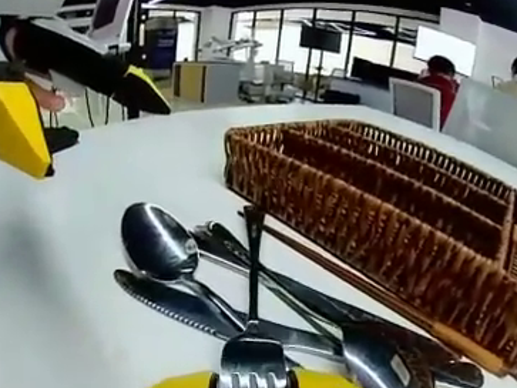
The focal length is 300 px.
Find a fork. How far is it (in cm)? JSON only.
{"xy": [252, 360], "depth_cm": 11.3}
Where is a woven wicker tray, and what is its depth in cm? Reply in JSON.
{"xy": [477, 257], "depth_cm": 12.7}
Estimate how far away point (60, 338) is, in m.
0.13
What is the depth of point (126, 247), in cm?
17.8
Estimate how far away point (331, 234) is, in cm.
20.4
